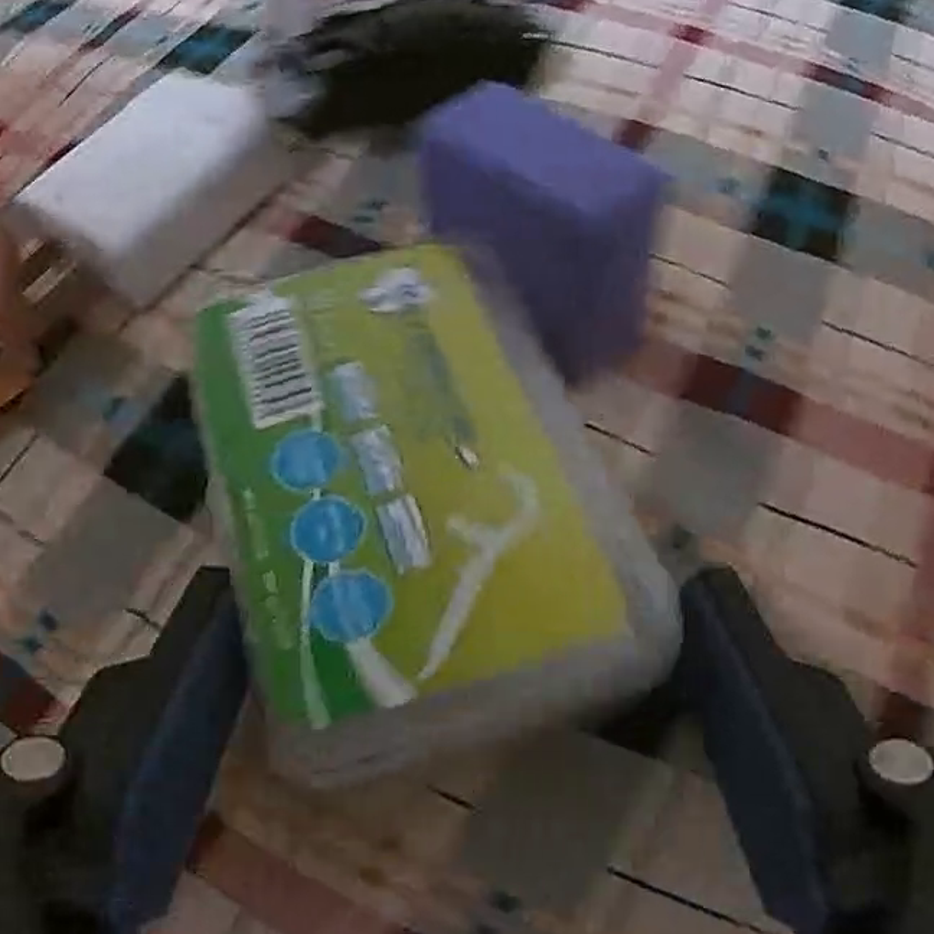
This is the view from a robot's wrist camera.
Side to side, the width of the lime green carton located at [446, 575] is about two inches.
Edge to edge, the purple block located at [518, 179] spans one inch.
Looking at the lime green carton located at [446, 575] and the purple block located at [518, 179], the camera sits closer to the lime green carton.
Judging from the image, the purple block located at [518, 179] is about two inches long.
